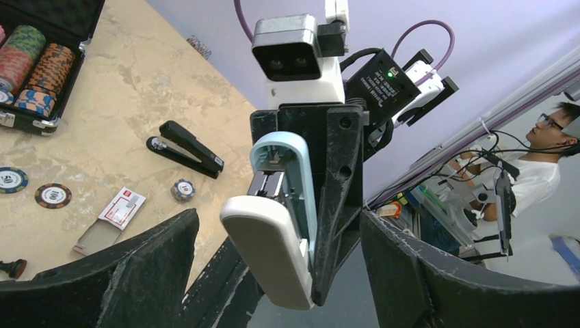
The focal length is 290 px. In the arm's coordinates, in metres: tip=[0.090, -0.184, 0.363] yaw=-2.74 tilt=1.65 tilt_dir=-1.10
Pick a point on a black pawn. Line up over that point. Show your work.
Black pawn: pixel (15, 272)
Spot straight below the gripper: (278, 214)
Offset right in the image ≈ -0.119 m
Offset up in the image ≈ 0.068 m (measured parallel to the ground, though from here the point appears below the landing spot)
Image right, in the arm's axes = (cos(yaw), sin(yaw)) = (cos(-2.74), sin(-2.74)) = (-0.920, -0.391)
Image up, in the arm's axes = (-sin(yaw), cos(yaw)) = (0.391, -0.920)
Move = offset right · image right + offset up · image up = -0.119 · (-0.920, -0.391) + 0.068 · (0.391, -0.920) = (0.136, -0.016) m
Goal = tip + move = (0.090, -0.184) + (0.136, -0.016) = (0.226, -0.200) m
Distance to move = √(0.136² + (-0.016)²) = 0.137 m
Lined up before moving (within 0.02 m)? 0.137 ≥ 0.02, so no
